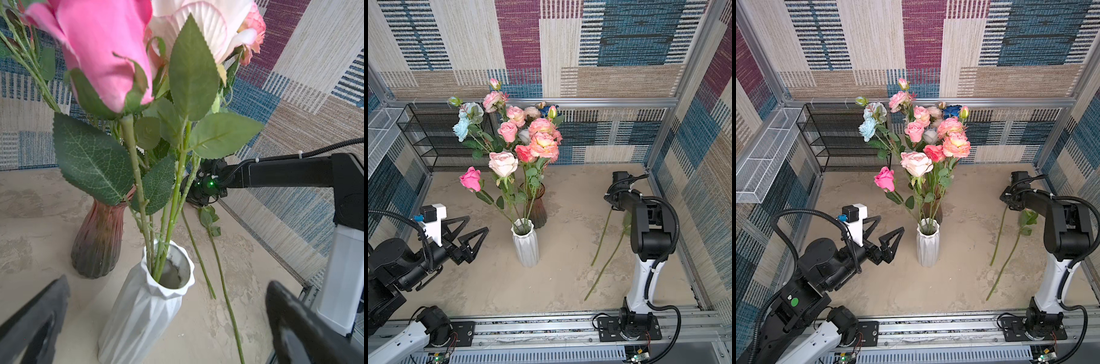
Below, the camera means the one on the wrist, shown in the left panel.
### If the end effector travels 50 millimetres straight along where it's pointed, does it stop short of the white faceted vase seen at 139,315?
yes

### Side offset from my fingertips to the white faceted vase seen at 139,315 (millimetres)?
32 millimetres to the left

